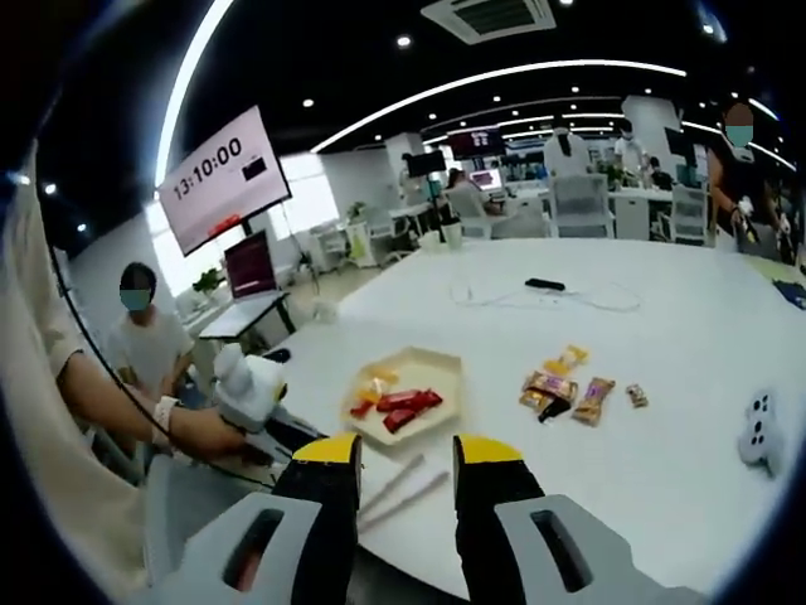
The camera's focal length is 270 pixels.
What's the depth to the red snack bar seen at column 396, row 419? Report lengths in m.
Looks like 0.373 meters.

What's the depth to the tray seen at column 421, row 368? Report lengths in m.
Looks like 0.485 meters.

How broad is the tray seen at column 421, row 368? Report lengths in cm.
Around 21.2 centimeters, I'd say.

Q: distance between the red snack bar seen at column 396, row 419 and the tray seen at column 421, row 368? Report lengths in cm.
Estimated: 13.1 centimeters.

